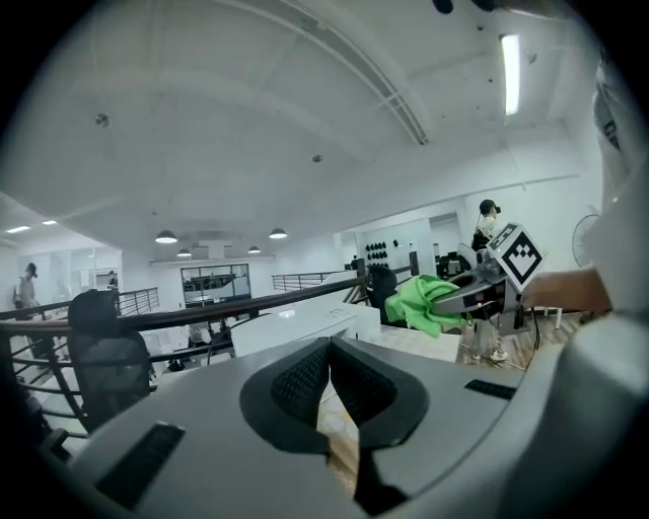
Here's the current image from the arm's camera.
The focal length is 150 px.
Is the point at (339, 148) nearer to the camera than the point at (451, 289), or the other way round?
point at (451, 289)
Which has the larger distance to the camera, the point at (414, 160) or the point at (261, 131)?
point at (414, 160)
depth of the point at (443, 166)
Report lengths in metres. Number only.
2.30
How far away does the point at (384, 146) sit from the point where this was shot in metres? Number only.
2.80
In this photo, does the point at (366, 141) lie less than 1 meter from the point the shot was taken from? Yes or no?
No.
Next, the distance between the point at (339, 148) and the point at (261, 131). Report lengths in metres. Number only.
1.57
